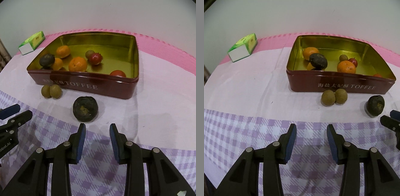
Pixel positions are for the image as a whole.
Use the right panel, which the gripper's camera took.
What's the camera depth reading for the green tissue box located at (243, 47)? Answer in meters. Roughly 0.262 meters
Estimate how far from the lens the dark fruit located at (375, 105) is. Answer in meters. Roughly 0.124 meters
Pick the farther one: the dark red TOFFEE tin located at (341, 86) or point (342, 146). The dark red TOFFEE tin located at (341, 86)
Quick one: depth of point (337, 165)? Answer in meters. Roughly 0.102 meters
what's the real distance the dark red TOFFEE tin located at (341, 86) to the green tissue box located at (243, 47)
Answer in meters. Roughly 0.360 meters
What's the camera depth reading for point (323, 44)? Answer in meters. Roughly 0.253 meters
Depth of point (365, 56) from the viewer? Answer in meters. Roughly 0.239 meters
